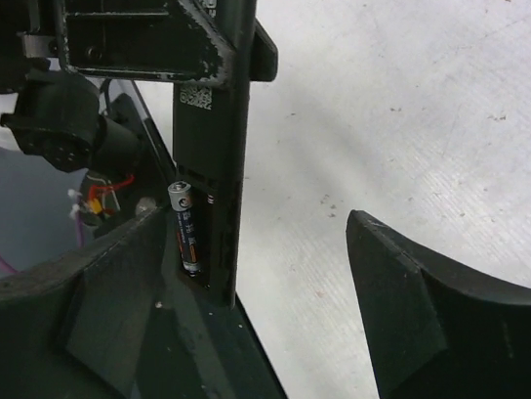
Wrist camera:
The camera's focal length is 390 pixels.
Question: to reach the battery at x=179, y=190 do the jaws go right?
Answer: no

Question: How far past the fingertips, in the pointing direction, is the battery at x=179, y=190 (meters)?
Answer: 0.015 m

